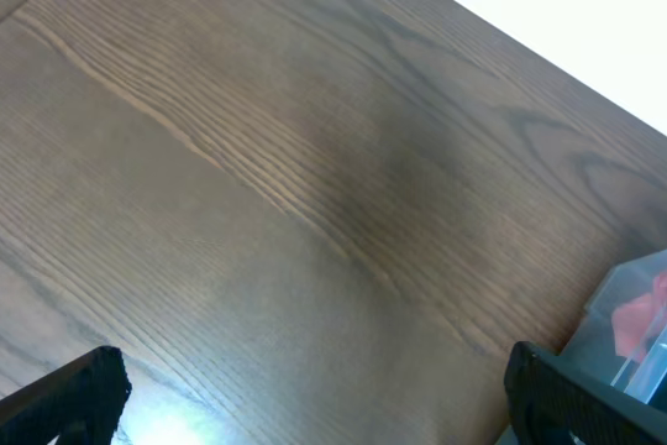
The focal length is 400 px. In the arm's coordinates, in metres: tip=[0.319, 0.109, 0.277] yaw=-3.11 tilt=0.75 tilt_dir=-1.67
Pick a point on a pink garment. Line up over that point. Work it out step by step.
Pink garment: pixel (651, 308)
Going straight down, the gripper lands at: (268, 346)
Error right in the image ≈ 0.297 m
Error up in the image ≈ 0.030 m
Image right, in the arm's axes = (cos(yaw), sin(yaw)) = (cos(-3.11), sin(-3.11)) = (-1.000, -0.032)
Image up, in the arm's axes = (-sin(yaw), cos(yaw)) = (0.032, -1.000)
Move = error right × image right + error up × image up = 0.297 × (-1.000, -0.032) + 0.030 × (0.032, -1.000) = (-0.296, -0.040) m
New position = tip + move = (0.319, 0.109) + (-0.296, -0.040) = (0.023, 0.069) m
Distance to move = √((-0.296)² + (-0.040)²) = 0.299 m
Lined up before the move (within 0.02 m)? 0.299 ≥ 0.02, so no
